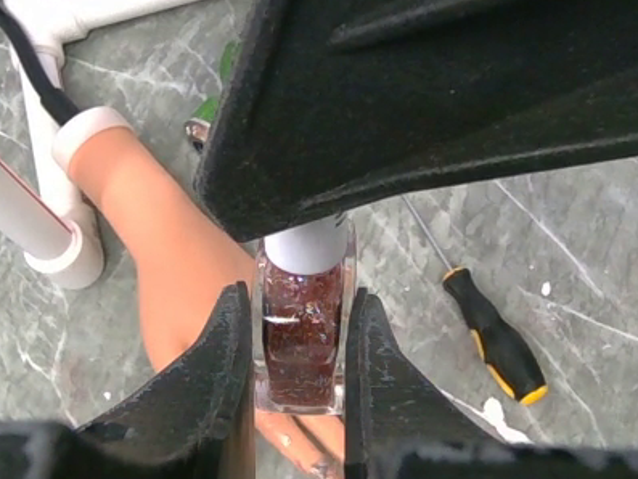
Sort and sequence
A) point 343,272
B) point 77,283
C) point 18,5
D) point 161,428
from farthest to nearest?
point 18,5 > point 77,283 > point 343,272 > point 161,428

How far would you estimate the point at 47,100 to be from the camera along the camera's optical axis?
0.432 m

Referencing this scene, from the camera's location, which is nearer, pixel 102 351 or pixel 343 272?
pixel 343 272

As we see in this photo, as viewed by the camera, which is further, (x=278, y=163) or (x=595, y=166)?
(x=595, y=166)

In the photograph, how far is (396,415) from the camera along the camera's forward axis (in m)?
0.082

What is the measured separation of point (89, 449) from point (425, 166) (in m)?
0.064

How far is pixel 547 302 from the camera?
40.5cm

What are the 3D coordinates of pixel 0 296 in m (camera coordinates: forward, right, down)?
(0.435, -0.196, 0.035)

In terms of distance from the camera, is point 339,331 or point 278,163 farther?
point 339,331

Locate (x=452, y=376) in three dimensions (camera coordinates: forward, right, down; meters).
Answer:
(0.395, 0.076, 0.078)

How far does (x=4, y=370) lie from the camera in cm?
41.7

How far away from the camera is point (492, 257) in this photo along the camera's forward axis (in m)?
0.418

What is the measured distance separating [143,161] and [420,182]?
0.331m

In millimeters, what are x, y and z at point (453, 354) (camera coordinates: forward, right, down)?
(398, 78, 66)

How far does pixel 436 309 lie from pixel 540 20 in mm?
337

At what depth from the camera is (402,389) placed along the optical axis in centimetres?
9.1

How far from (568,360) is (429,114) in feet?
1.108

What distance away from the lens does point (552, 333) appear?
0.398 metres

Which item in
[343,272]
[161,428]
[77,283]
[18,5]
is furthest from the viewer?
[18,5]

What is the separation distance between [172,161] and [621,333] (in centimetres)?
29.8

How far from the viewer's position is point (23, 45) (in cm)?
45.1

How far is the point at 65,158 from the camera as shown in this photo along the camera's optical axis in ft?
1.334

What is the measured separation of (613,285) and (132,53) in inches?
14.10
